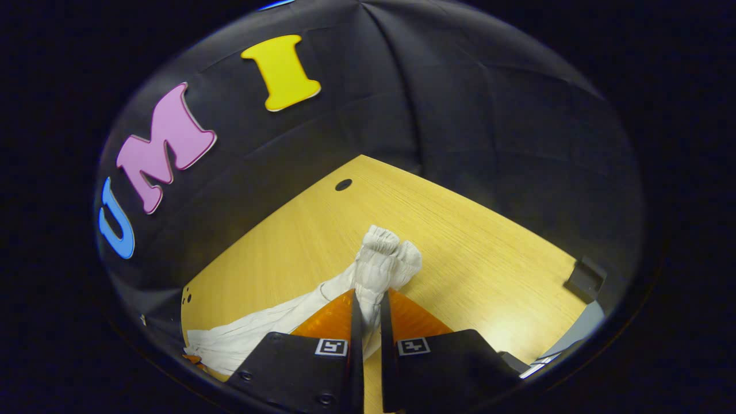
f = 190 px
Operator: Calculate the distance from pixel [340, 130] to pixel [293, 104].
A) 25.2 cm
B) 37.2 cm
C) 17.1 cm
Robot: C
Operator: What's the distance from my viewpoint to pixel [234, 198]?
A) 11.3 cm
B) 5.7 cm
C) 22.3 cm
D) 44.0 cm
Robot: D
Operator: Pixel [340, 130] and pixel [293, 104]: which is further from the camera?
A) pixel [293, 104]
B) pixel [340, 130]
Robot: B
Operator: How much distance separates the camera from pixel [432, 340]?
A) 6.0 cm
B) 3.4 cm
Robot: A
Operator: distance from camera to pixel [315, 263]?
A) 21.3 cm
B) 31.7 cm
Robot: B
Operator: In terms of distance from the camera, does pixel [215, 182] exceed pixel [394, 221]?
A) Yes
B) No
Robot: A
